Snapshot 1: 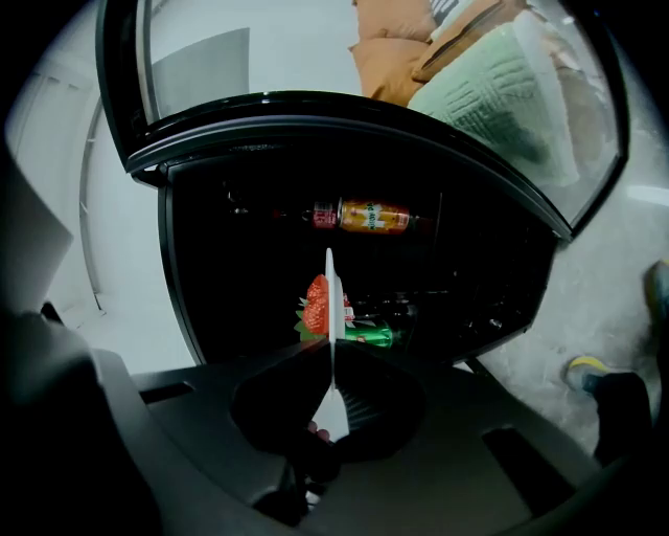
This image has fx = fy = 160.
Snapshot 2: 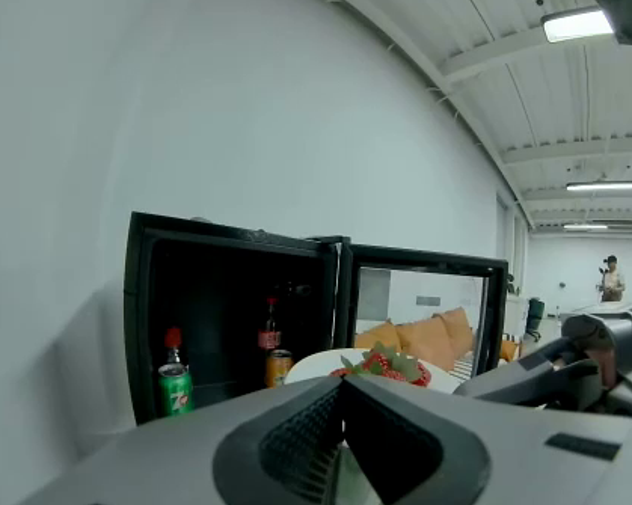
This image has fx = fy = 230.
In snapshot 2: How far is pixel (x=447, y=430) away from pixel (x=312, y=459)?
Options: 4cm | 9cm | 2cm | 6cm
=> 6cm
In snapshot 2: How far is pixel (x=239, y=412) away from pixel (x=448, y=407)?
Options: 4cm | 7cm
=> 7cm
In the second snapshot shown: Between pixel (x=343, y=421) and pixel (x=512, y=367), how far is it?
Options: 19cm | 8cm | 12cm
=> 12cm
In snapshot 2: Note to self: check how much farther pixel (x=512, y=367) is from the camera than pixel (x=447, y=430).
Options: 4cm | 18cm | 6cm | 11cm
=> 6cm
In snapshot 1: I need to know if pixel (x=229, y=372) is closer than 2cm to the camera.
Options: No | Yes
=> No
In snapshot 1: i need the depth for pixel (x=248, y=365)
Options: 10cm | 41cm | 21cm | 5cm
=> 5cm
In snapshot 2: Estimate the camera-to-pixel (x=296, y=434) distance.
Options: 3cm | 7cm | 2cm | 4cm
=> 7cm
